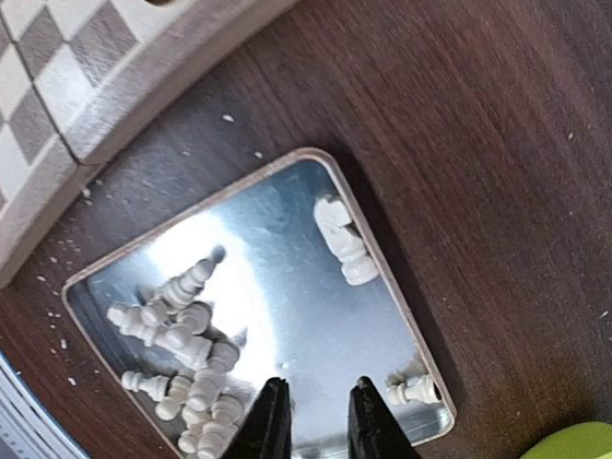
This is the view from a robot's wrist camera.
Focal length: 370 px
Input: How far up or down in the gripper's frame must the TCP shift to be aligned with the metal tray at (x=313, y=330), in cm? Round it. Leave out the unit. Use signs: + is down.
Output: 4
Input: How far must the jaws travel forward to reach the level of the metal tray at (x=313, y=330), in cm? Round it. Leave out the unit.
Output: 7
